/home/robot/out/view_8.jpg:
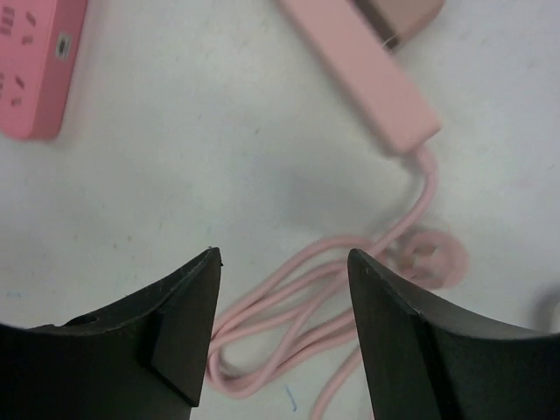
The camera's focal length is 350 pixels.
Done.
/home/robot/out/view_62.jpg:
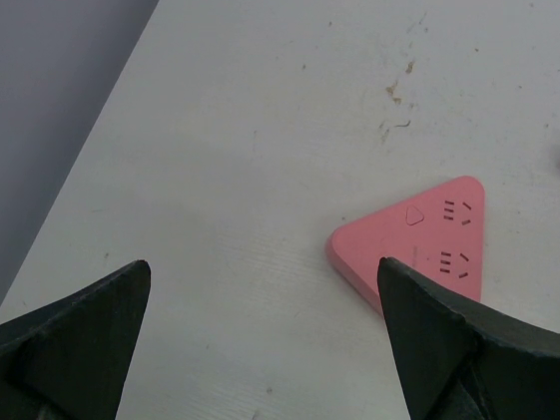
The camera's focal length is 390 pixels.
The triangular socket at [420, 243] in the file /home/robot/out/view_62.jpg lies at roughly 29 cm from the camera.
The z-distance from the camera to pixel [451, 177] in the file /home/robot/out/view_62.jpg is 34 cm.
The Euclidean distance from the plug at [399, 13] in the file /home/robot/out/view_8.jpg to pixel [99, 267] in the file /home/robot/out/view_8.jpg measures 28 cm.
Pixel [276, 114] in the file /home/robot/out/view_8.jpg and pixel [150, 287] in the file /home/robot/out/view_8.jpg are 17 cm apart.
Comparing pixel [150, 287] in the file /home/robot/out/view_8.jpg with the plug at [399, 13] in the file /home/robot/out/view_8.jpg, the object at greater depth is the plug at [399, 13] in the file /home/robot/out/view_8.jpg.
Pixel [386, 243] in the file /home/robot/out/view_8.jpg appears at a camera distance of 23 cm.
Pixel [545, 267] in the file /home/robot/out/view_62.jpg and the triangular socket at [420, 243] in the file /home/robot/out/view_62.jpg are 11 cm apart.
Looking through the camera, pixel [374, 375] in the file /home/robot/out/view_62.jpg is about 30 cm away.
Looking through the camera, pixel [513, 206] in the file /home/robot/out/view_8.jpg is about 22 cm away.
